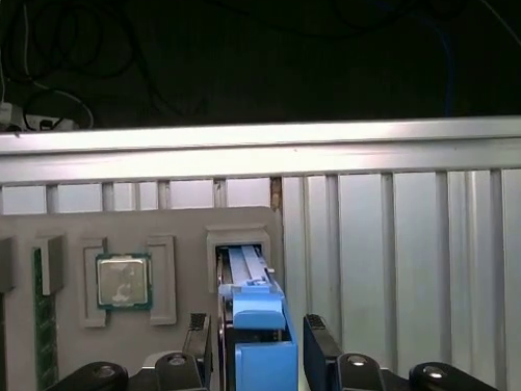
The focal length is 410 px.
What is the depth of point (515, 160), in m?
0.294
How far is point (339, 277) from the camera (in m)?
0.295
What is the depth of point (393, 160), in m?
0.294
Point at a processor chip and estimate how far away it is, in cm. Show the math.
Pixel: (124, 284)
Edge pixels: (123, 255), (124, 308)
Size in the image = √((124 − 123)² + (308 − 255)²) = 53 px
Actual size ≈ 3.6 cm
Depth = focal length × actual size ÷ size in the image = 410 × 3.6 ÷ 53 = 27.8 cm
